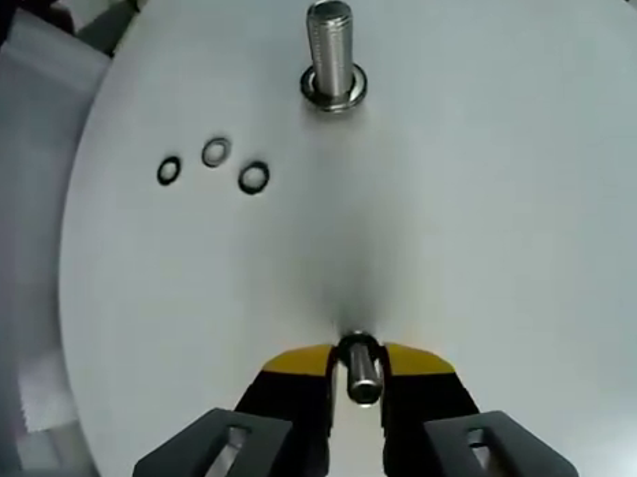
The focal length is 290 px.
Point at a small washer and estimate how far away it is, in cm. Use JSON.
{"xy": [254, 178], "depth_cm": 14.9}
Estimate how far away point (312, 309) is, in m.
0.133
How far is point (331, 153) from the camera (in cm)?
15.1
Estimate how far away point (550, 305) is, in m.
0.129
